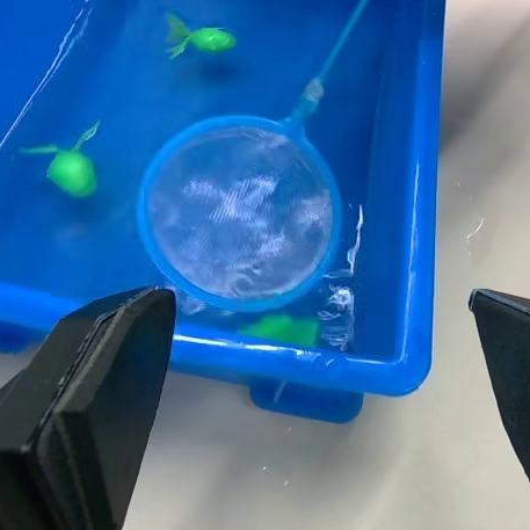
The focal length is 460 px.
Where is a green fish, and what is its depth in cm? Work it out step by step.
Pixel: (209, 40)
Endpoints: (167, 35), (232, 35)
Apparent size = 232 - 167 = 65 px
Physical size ≈ 3.4 cm
Distance = focal length * physical size / apparent size = 460 * 3.4 / 65 = 24.1 cm
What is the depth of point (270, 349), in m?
0.125
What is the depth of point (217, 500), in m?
0.172
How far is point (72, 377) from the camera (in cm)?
6.0
